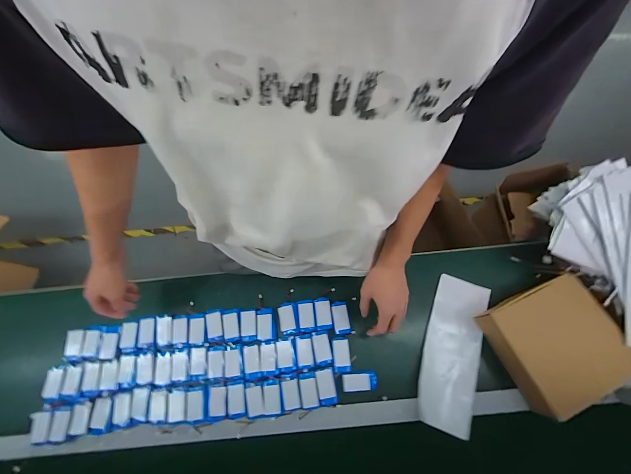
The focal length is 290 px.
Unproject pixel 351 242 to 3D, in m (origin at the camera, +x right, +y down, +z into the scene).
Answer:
(0.047, 0.007, 0.386)

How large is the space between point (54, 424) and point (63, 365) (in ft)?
0.348

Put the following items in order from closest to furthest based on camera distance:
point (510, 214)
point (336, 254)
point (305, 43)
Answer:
point (305, 43) < point (336, 254) < point (510, 214)

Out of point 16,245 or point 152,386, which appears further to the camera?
point 16,245

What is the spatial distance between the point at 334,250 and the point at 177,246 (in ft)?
3.656

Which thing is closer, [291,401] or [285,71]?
[285,71]

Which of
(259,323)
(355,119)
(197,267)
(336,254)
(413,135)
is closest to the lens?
(355,119)

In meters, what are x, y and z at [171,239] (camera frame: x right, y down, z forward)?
(-0.651, 0.010, 1.322)

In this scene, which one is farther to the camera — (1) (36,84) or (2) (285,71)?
(1) (36,84)

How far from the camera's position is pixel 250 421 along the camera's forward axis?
22.25 inches

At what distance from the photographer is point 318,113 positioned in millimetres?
214

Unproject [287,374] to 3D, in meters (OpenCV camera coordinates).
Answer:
(-0.056, 0.277, 0.591)

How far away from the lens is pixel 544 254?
2.204ft

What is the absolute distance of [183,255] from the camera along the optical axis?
131.0 centimetres

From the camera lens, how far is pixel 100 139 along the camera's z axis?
302 mm

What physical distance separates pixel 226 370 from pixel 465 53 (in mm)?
632

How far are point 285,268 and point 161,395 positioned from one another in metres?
0.377

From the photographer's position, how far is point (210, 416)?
56.4 centimetres

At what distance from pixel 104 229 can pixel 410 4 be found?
0.511m

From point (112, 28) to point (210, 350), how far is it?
577 millimetres

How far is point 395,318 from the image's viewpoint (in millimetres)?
521

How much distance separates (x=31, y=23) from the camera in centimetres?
20.1

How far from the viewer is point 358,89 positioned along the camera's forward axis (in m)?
0.202
